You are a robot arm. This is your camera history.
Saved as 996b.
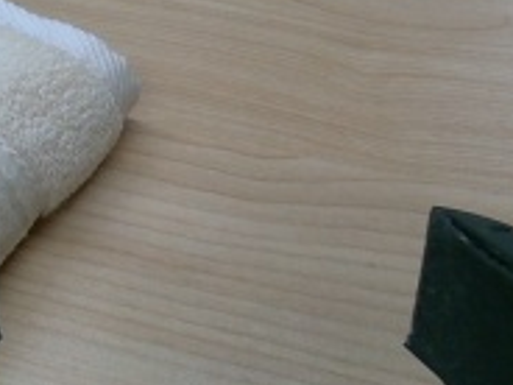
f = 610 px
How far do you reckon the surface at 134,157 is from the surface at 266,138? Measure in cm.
4.4 centimetres
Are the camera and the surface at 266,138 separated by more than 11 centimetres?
yep
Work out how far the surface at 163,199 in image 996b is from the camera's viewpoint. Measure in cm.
18.6 centimetres
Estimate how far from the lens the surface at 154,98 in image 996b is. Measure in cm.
21.6 centimetres
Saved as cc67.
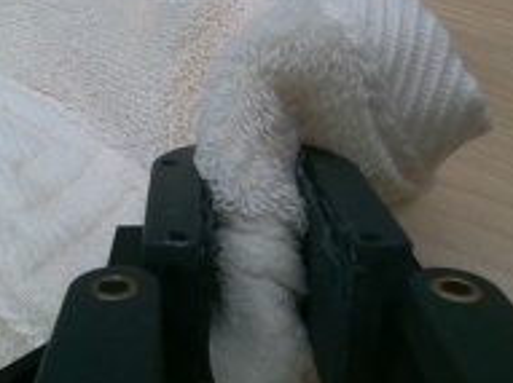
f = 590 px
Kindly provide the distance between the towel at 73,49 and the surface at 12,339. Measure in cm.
6.2 centimetres
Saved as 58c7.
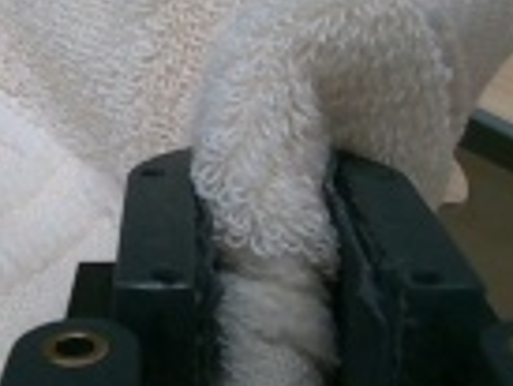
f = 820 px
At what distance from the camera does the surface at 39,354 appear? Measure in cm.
6.6 centimetres
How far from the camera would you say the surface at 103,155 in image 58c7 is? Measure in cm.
10.9 centimetres
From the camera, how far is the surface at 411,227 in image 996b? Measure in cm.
18.3 centimetres
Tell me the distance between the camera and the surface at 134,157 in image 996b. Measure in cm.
19.7 centimetres
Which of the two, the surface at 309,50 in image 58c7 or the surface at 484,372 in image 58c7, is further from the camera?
the surface at 309,50 in image 58c7
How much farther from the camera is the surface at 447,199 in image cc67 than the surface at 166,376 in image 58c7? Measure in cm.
7.9 centimetres
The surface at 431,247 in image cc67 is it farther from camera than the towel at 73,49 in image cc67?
yep
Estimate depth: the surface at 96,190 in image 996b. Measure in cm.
18.7 centimetres
